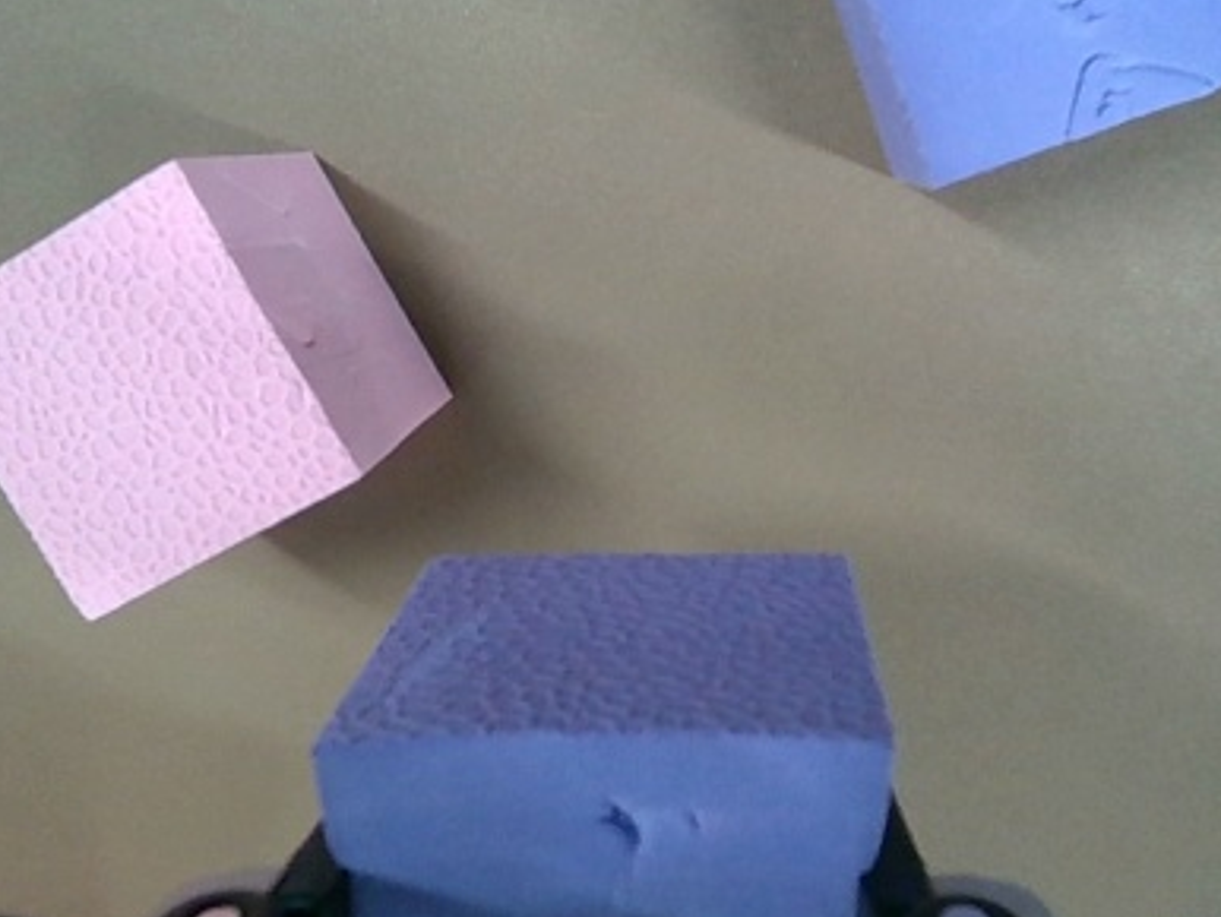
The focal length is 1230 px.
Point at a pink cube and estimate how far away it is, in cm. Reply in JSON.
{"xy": [169, 381], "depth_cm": 20.6}
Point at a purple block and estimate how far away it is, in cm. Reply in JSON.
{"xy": [605, 823], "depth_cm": 12.3}
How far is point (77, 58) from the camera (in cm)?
25.9
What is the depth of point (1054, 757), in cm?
27.7
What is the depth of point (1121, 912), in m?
0.284
